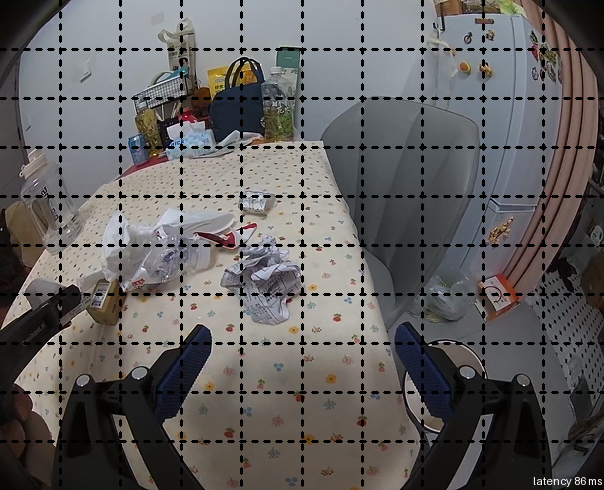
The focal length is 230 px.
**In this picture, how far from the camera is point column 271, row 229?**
It's roughly 0.286m from the lens.

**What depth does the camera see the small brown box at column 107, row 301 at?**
Somewhere near 0.173m.

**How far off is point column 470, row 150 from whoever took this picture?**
About 0.344m from the camera.

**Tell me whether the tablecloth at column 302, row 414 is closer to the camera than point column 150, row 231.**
yep

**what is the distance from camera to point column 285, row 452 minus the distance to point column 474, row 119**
Depth difference is -0.530m.

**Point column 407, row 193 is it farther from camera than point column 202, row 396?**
yep

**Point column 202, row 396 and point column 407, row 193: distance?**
Roughly 0.587m.

